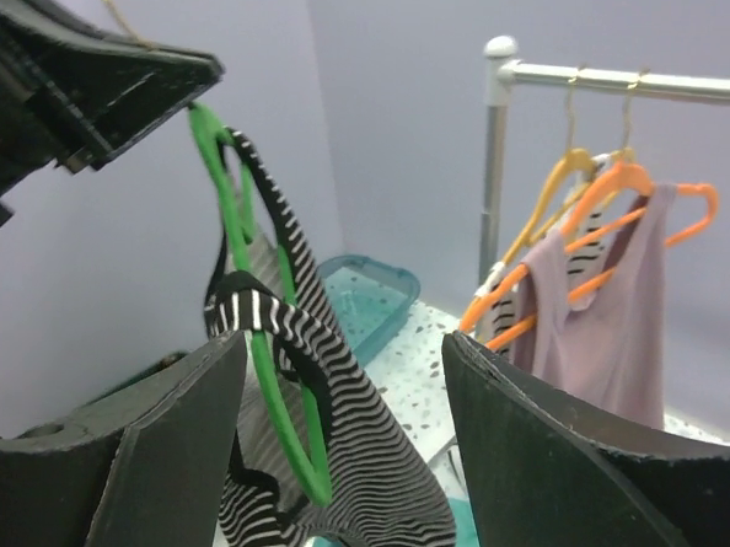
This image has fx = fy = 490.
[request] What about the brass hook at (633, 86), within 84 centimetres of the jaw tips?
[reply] yes
